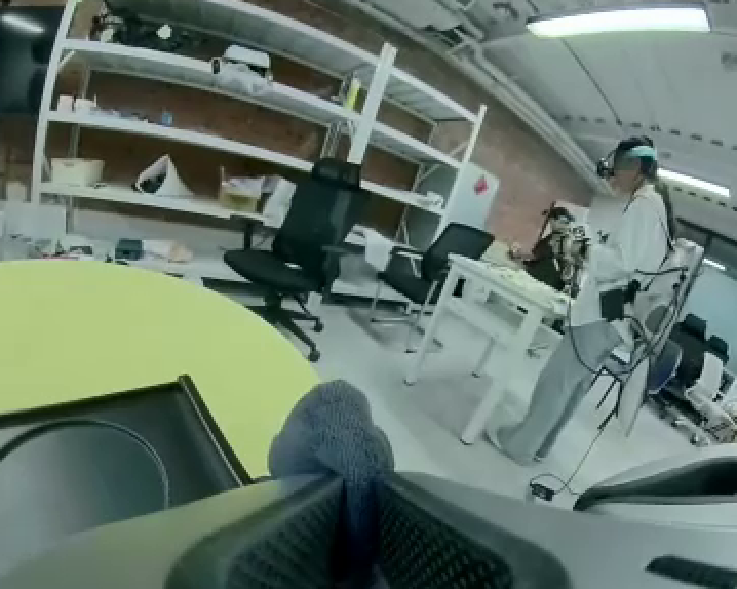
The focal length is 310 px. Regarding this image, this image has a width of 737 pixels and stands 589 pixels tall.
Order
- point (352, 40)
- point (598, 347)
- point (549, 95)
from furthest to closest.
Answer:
point (549, 95), point (352, 40), point (598, 347)

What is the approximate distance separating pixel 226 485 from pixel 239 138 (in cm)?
280.2

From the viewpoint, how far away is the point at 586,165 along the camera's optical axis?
411.2 centimetres

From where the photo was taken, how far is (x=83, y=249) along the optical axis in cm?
135.2

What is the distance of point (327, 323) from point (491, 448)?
1429mm

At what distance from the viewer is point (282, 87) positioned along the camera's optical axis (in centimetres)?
180.3

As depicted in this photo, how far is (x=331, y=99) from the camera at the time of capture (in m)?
2.17

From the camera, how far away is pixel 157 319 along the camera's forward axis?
34.1 cm

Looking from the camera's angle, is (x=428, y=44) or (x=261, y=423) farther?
(x=428, y=44)

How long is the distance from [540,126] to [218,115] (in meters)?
3.79

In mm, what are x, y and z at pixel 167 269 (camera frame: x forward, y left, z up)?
(1851, 1337, 183)

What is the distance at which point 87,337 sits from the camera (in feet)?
0.87

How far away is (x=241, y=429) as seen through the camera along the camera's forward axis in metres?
0.23

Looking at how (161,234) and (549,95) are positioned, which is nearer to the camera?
(161,234)

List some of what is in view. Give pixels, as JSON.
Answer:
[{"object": "cloth", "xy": [333, 440]}]

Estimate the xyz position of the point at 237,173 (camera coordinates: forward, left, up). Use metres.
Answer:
(2.443, 1.101, 1.043)

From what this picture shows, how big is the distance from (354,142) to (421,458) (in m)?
2.12

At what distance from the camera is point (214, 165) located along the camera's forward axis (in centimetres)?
233.3
